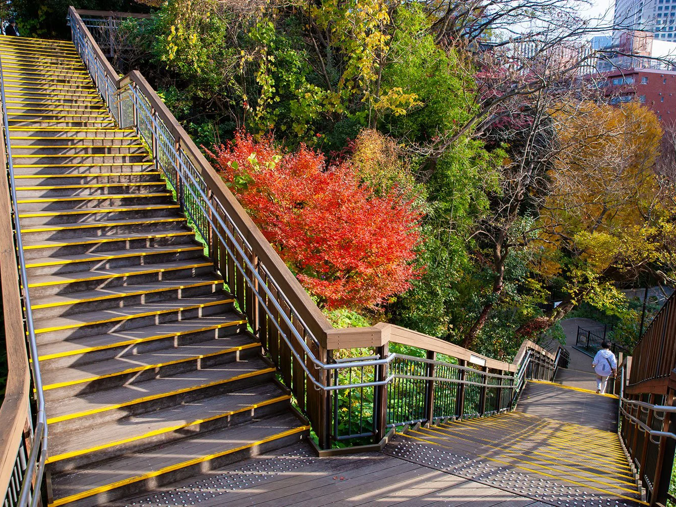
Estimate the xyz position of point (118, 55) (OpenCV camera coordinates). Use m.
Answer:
(-6.67, -6.04, 14.95)

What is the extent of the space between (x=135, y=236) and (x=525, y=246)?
1263 cm

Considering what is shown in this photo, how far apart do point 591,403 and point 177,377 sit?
9259 millimetres

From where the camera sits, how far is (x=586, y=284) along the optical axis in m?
16.9

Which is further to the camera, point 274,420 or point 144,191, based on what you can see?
point 144,191

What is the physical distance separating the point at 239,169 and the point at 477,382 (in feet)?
17.3

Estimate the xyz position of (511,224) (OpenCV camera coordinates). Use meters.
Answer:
(5.18, -0.87, 14.63)

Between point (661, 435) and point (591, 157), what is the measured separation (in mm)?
14840

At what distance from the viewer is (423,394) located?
6.19 m

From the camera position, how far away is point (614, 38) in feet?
45.8

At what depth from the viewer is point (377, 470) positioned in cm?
395

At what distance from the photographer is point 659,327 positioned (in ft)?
18.4

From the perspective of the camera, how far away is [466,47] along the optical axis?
1647 cm

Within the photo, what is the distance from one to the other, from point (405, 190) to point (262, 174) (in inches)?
181

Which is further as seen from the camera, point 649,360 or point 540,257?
point 540,257

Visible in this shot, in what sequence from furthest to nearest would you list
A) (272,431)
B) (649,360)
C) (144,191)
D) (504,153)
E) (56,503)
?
(504,153) > (144,191) > (649,360) > (272,431) > (56,503)

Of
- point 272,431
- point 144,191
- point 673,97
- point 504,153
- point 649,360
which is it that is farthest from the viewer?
point 673,97

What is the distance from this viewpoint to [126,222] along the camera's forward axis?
6643 mm

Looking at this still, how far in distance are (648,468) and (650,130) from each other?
29.0m

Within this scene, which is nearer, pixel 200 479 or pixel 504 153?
pixel 200 479

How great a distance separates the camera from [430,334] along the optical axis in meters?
12.6

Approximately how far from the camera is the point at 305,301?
4.47 meters

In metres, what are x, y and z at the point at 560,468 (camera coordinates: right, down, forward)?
(1.96, 1.90, 4.34)
